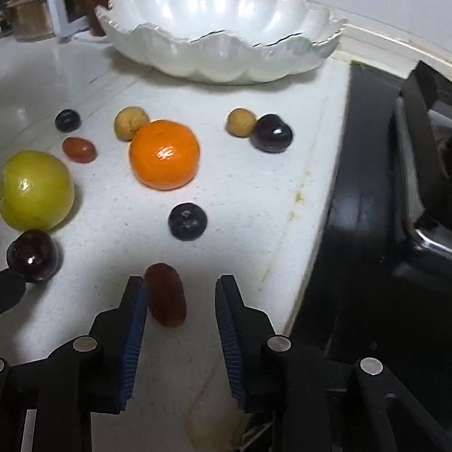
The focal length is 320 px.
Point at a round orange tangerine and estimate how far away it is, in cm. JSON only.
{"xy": [165, 154], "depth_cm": 18.3}
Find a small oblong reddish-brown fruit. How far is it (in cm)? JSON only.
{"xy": [166, 294], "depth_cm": 13.8}
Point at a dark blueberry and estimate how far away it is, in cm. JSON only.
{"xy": [188, 222], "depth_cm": 16.9}
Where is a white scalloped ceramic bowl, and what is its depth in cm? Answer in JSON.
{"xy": [222, 54], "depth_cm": 23.0}
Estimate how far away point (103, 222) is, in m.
0.18
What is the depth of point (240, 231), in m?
0.18
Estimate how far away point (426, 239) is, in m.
0.15
